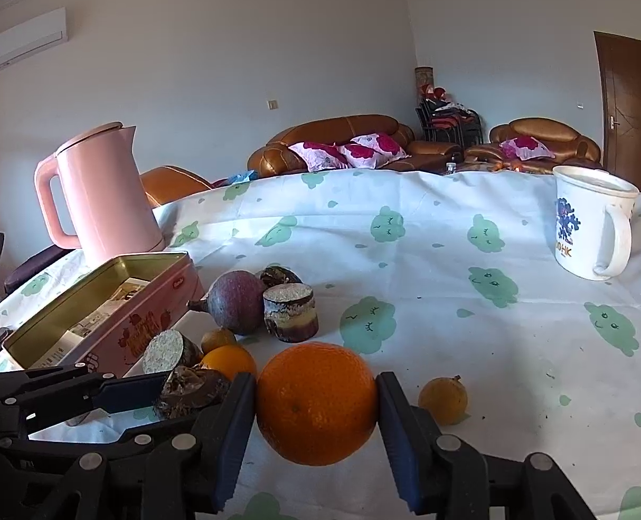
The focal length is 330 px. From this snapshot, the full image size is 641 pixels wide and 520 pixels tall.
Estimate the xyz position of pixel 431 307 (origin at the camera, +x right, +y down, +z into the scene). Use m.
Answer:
(0.086, 0.036, 0.240)

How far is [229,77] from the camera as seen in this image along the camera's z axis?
248.2cm

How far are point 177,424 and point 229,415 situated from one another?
0.050 meters

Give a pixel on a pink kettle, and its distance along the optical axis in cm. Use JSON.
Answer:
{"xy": [104, 192], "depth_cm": 39.2}

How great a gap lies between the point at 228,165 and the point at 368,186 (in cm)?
253.1

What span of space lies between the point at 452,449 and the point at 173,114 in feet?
9.243

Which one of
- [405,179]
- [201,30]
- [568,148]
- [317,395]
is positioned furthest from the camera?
[568,148]

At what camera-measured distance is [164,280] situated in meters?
0.273

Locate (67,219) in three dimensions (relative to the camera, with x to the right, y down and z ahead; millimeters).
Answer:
(-1888, -370, 1880)

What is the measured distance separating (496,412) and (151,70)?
2.896m

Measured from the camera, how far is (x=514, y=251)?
1.013 ft

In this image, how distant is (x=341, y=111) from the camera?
333.2cm

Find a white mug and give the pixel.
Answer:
(592, 223)

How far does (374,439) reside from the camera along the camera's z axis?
0.479 feet

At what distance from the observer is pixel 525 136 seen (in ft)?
9.214

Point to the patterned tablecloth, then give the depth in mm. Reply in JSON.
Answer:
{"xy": [495, 355], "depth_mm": 182}

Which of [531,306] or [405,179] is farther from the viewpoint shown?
[405,179]

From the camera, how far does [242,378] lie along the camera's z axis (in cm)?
10.6

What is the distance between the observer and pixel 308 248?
1.243 ft

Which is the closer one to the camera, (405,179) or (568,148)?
(405,179)
